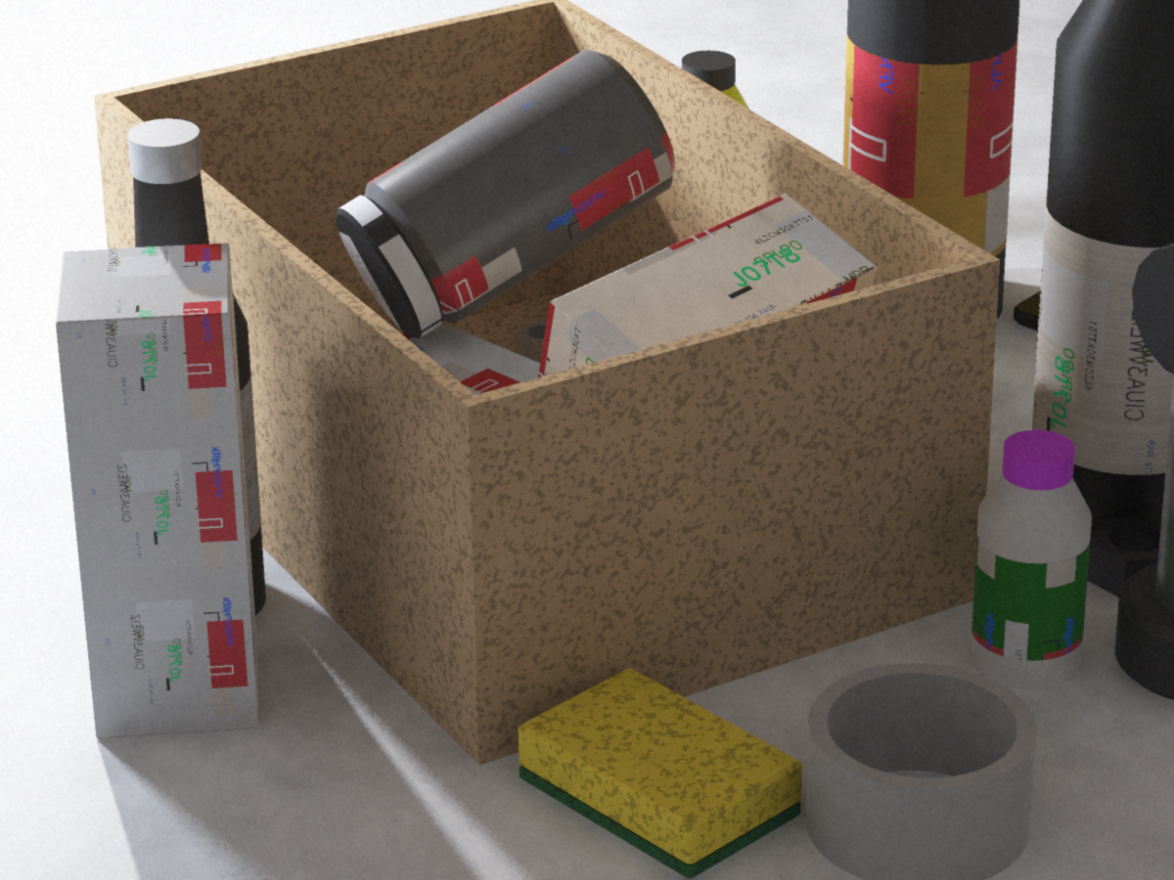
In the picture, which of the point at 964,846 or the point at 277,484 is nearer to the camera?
the point at 964,846

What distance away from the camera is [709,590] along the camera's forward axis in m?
1.379

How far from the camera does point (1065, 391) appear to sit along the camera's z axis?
4.866 feet

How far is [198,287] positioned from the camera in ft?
4.283

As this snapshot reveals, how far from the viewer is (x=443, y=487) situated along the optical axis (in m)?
1.313

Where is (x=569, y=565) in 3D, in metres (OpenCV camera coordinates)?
(-0.007, 0.052, 1.333)

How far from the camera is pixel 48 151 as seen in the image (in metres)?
1.933

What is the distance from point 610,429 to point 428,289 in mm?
169

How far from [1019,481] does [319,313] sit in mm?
307

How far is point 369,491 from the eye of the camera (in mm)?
1383

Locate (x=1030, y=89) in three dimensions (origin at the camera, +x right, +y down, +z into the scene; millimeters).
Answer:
(275, -218, 2002)

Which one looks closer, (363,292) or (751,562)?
(751,562)

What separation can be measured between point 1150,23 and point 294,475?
0.427 metres

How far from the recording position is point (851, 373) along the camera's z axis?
4.493 feet

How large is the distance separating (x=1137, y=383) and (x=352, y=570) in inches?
14.36

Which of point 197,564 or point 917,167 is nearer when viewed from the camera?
point 197,564

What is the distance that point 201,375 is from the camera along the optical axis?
129.7 centimetres
